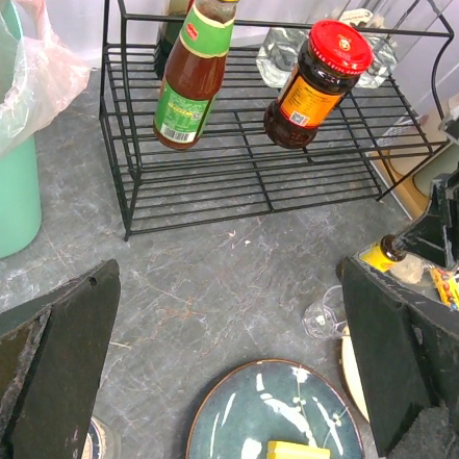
In this shot, the vertical image direction of the red-lidded jar with respect to the blue plate at [272, 400] is up.
the way the red-lidded jar has to move sideways to be horizontally centred in the shot: left.
Increasing the gripper's distance from the blue plate at [272, 400] requires a lateral move to the left.
